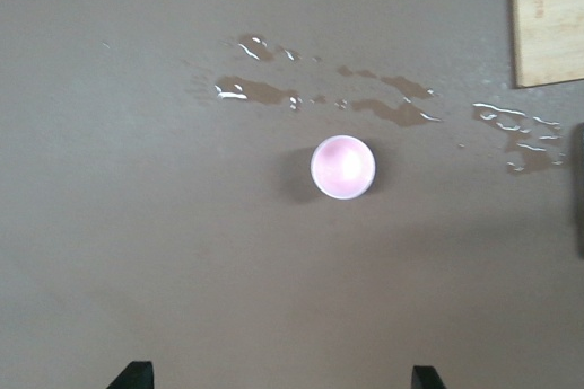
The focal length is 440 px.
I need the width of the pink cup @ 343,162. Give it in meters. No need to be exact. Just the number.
0.08
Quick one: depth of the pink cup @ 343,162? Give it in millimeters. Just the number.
557
